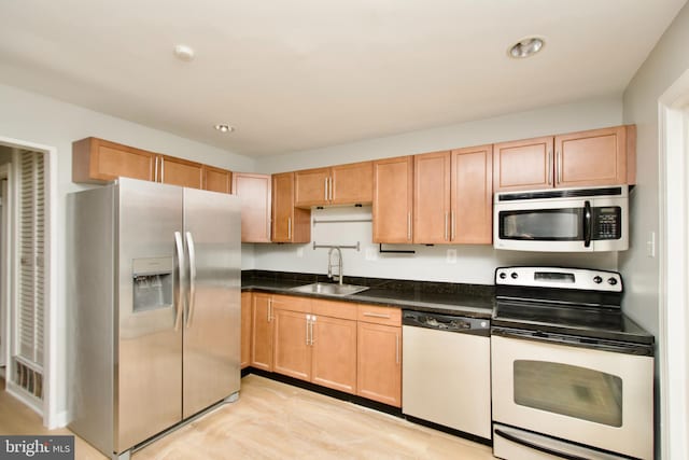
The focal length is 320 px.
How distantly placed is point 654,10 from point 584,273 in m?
1.58

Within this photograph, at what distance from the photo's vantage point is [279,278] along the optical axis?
3.96 m

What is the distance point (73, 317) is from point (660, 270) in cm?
367

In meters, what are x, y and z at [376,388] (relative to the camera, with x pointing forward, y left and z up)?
(2.59, -0.26, -1.29)

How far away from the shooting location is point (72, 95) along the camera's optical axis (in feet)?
7.60

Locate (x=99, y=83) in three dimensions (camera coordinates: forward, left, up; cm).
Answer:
(213, 164, 98)

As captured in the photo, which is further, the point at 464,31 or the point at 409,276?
the point at 409,276

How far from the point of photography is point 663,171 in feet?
5.19

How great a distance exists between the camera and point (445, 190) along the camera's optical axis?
2.64 metres

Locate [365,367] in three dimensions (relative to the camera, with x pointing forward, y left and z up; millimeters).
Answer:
(2631, -174, -1140)

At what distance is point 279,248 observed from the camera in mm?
3992

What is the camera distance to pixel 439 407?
2.30 m

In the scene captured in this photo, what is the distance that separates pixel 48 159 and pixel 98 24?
4.55 feet

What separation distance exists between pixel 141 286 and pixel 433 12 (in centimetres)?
238

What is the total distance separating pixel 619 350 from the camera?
68.4 inches

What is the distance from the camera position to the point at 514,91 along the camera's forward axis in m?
2.24

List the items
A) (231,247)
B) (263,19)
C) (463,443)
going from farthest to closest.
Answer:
1. (231,247)
2. (463,443)
3. (263,19)

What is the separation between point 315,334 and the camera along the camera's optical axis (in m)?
2.87

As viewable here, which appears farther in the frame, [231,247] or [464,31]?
[231,247]

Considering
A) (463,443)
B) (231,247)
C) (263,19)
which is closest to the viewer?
(263,19)

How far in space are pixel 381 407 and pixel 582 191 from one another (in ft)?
7.16

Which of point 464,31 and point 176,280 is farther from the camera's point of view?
point 176,280

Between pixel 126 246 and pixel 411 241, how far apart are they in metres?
2.12
